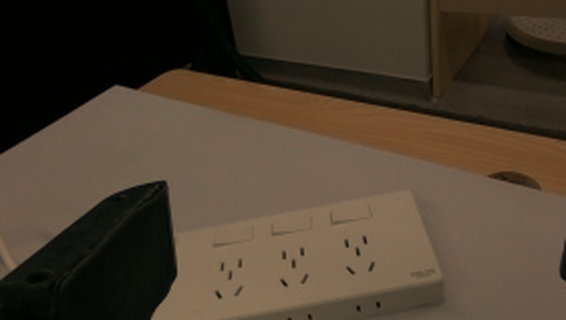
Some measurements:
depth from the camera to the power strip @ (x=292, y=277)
Somewhere near 28.6 cm.
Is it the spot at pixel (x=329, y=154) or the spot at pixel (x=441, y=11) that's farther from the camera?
It would be the spot at pixel (x=441, y=11).
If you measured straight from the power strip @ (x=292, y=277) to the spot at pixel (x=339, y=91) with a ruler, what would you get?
Best guess: 147.9 cm.
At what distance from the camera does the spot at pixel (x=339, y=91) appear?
It's about 170.8 cm away.
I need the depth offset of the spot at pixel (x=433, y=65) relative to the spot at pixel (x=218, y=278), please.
Roughly 116.5 cm farther from the camera.
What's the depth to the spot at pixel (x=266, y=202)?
38.8 cm.
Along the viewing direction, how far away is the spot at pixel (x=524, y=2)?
I'd say 118.8 cm.
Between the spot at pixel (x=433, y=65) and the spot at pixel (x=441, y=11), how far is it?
About 18.6 cm.
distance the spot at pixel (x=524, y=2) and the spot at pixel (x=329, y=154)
It comes to 109.6 cm.
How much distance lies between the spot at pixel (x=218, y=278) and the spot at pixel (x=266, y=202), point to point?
I get 10.2 cm.
